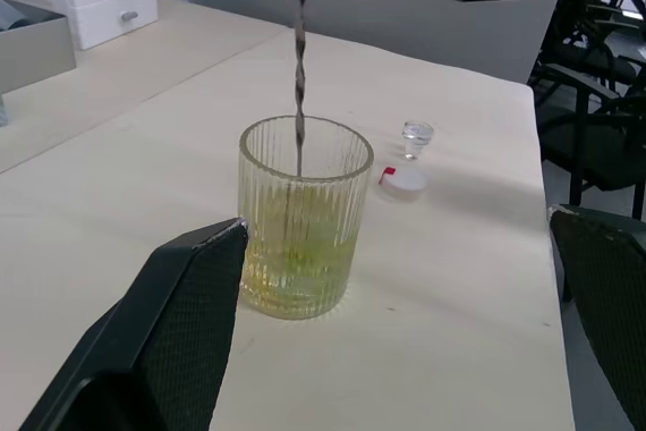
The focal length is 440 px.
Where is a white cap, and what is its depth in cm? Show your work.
Pixel: (405, 183)
Opposite edges: (380, 182), (426, 182)
Size in pixels = 426 − 380 = 46 px
Physical size ≈ 4.1 cm
Distance = focal length × physical size / size in pixels = 440 × 4.1 / 46 = 39.2 cm
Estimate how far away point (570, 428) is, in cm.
22.9
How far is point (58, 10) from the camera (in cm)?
48.9
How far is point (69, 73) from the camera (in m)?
0.489
